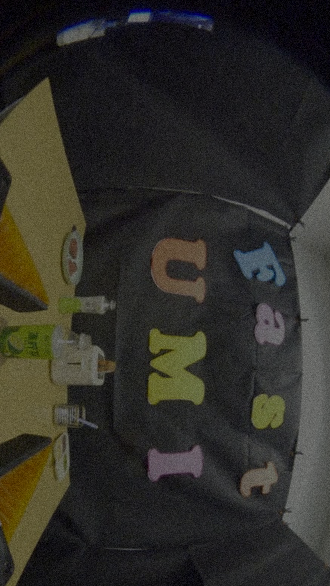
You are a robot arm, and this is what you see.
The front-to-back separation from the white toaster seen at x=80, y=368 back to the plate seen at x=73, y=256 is twenty centimetres.
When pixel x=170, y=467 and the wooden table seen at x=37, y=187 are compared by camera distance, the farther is pixel x=170, y=467.
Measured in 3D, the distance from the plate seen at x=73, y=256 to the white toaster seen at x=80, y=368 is forty-two centimetres.
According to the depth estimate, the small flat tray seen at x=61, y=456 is fifty-six centimetres from the camera.
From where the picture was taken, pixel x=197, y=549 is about sixty centimetres away.
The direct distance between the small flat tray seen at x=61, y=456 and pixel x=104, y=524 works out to forty-six centimetres.
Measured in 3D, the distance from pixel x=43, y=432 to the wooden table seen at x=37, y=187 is sixty-five centimetres.
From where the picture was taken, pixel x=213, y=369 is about one hundred two centimetres away.
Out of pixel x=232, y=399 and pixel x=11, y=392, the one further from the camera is pixel x=232, y=399.
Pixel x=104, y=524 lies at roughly sixty-three centimetres from the camera.
